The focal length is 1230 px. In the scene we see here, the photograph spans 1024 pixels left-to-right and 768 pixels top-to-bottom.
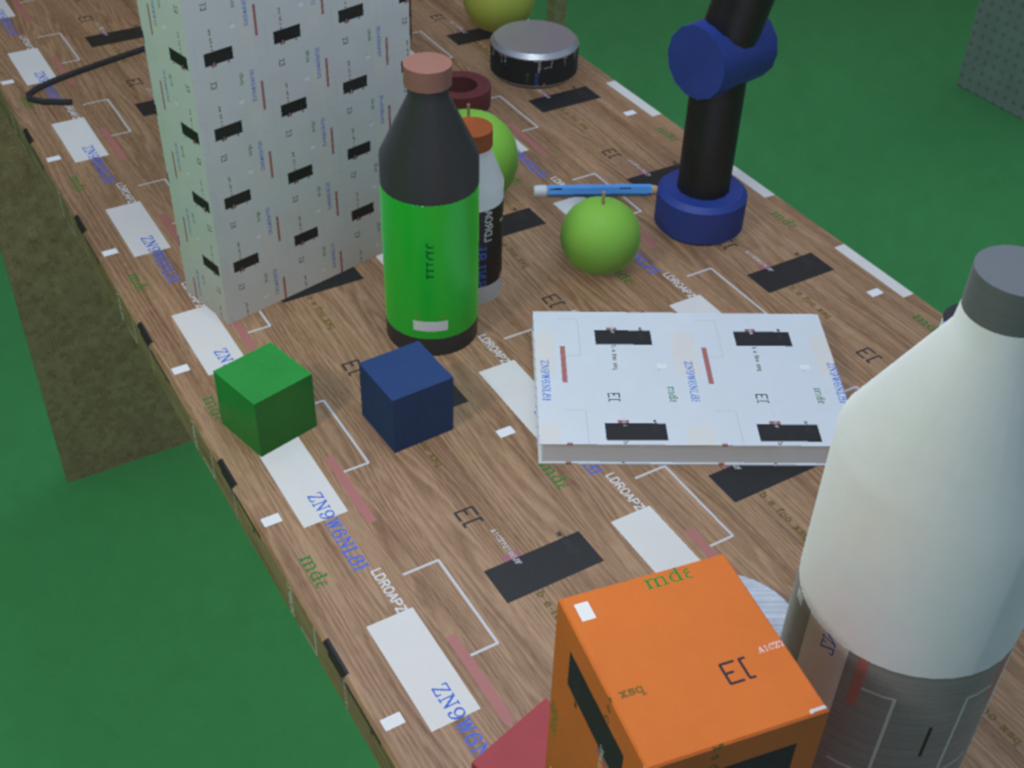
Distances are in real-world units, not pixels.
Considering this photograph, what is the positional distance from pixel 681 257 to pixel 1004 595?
548mm

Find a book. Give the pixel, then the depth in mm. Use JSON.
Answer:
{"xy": [683, 389], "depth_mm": 806}

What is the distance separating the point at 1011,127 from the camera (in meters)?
2.737

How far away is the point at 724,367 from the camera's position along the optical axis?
0.825 meters

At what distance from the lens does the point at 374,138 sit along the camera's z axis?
0.883m

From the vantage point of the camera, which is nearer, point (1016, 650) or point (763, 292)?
point (1016, 650)

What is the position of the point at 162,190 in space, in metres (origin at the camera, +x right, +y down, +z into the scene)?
(-0.287, -0.159, 1.011)

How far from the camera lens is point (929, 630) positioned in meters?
0.448

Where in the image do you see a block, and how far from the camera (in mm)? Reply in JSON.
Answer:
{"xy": [407, 396], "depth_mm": 755}

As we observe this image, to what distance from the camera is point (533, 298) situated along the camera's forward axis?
90.9cm

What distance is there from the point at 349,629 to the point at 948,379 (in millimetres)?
373

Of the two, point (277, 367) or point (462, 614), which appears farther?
point (277, 367)

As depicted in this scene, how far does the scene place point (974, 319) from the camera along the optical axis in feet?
1.320

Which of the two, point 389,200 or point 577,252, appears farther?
point 577,252

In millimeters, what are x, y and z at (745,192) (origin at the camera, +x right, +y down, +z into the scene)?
(184, -151, 969)

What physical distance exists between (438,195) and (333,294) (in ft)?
0.549

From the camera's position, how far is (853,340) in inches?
34.65

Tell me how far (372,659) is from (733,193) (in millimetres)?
494

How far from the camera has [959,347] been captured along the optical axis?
410mm
